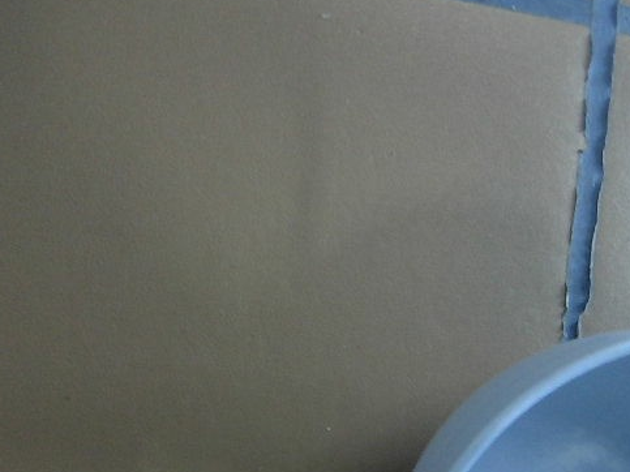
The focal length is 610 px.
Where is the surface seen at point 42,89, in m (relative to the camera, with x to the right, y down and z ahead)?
(-0.076, -0.041, 0.176)

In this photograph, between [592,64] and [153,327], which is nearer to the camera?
[153,327]

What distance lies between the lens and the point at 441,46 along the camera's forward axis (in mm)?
195

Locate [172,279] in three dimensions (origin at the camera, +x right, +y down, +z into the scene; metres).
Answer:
(-0.041, 0.013, 0.177)

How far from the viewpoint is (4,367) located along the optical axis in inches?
6.64

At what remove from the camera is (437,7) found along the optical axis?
0.195 m

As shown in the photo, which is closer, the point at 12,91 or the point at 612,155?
the point at 12,91

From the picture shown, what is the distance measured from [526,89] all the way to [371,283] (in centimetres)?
8.2

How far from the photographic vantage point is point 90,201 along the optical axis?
175 millimetres

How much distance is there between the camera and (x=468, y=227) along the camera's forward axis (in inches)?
7.57

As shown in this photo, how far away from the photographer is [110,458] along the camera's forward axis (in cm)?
17.1

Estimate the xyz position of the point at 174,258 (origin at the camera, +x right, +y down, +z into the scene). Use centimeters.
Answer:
(-4.1, 0.7, 17.7)

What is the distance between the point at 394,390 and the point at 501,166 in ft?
0.262

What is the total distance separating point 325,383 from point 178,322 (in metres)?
0.047

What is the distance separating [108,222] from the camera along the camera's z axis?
176 mm

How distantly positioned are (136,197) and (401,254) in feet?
0.264

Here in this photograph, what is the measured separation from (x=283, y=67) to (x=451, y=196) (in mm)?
66

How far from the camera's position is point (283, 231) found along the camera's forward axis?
0.183 meters

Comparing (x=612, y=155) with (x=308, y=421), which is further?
(x=612, y=155)

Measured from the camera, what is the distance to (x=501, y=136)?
0.196 meters

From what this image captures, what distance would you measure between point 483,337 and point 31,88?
0.152 m
